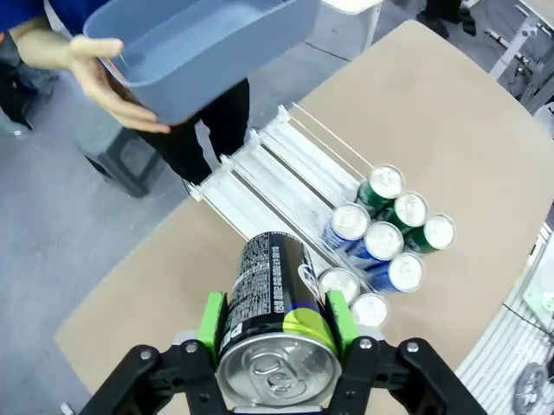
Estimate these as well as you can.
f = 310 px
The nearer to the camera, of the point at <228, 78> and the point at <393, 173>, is the point at <228, 78>.
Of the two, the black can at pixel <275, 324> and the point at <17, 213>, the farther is the point at <17, 213>.
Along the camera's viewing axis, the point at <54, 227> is 146.2 centimetres out.
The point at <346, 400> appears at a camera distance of 7.9 centimetres.
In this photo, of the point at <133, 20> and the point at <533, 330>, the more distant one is the point at <533, 330>.
